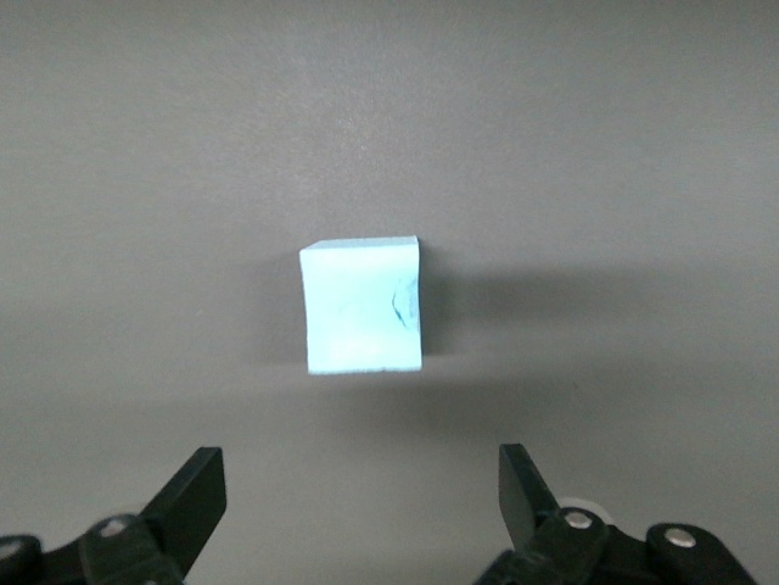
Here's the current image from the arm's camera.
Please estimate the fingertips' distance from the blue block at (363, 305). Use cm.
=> 8.8
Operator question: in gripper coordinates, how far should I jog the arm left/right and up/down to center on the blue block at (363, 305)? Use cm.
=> 0.4 to the left / 5.3 up
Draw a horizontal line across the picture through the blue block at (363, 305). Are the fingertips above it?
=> no
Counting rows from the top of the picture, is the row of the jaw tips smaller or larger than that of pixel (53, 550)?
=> smaller
